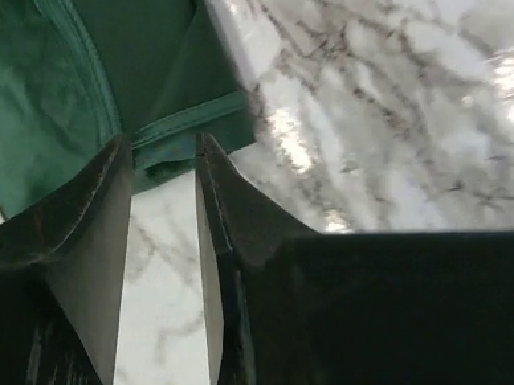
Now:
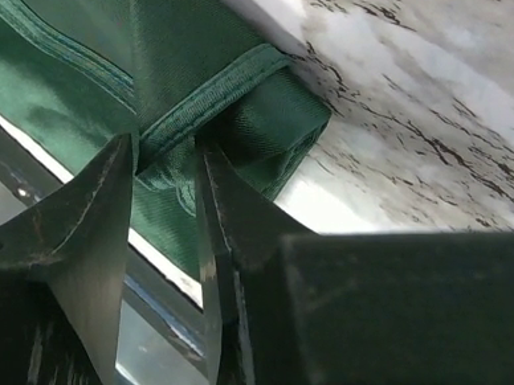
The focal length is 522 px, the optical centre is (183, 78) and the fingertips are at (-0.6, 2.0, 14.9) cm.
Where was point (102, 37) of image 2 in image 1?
[112, 28]
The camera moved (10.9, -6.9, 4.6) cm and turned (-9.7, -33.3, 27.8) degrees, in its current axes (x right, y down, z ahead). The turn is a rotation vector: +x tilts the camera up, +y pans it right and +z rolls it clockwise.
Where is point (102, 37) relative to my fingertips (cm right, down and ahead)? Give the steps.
Match in image 1: (112, 28)
Lens distortion: small
Corrected for the turn = (112, 28) rotated by (9.7, 33.3, -27.8) degrees = (380, -106)
Disparity in x = 380 - 102 = 278 px
Pixels from centre = 380 - 183 = 197 px
Depth = (focal length × move right - pixels from centre × move ahead) / disparity = (522 × 10.9 - 197 × 4.6) / 278 = (5689.8 - 906.2) / 278 = 4783.6 / 278 = 17.2 cm
Right of the camera = (x - centre x) × depth / focal length = (102 - 183) × 17.2 / 522 = -2.7 cm
Down from the camera = (y - centre y) × depth / focal length = (37 - 78) × 17.2 / 522 = -1.4 cm
Offset = (right, down, depth) - fingertips = (-2.7, -1.4, 17.2) - (-0.6, 2.0, 14.9) = (-2.1, -3.4, 2.3) cm
Is that point where the fingertips would close? no
